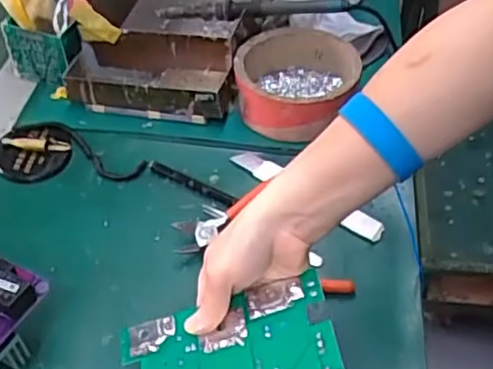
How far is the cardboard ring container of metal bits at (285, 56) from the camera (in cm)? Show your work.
Opposite edges: (233, 71), (362, 71)
True span ≈ 13.1 cm
Span in pixels = 362 − 233 = 129 px
Focal length ≈ 620 px
Depth = focal length × true span ÷ span in pixels = 620 × 13.1 ÷ 129 = 63.0 cm
